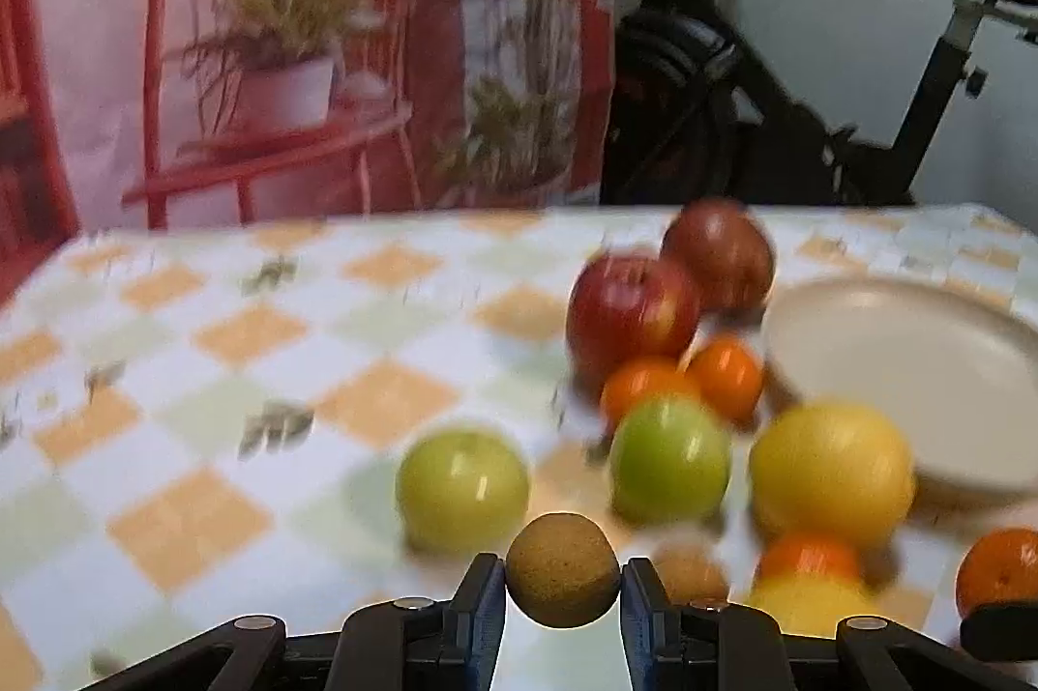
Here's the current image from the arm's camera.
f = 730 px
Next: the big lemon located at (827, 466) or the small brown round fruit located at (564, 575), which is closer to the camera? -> the small brown round fruit
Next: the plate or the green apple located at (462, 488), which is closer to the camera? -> the green apple
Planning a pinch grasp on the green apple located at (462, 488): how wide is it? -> 45 mm
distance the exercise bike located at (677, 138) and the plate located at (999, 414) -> 1188 mm
